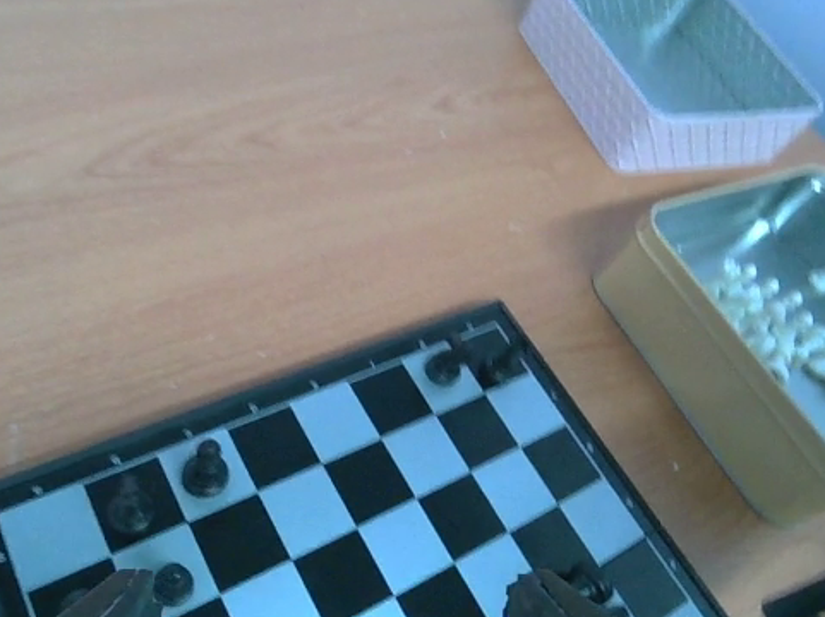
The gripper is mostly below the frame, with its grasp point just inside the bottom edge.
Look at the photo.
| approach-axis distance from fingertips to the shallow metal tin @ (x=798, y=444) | 21.1 centimetres. |
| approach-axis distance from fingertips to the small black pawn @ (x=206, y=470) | 15.1 centimetres. |
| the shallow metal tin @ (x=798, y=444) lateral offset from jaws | 22.8 centimetres to the right. |
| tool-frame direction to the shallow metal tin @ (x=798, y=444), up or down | Down. |
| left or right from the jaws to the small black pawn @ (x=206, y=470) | Left. |
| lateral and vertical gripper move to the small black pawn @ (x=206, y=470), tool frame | 5.0 centimetres to the left and 7.5 centimetres down. |
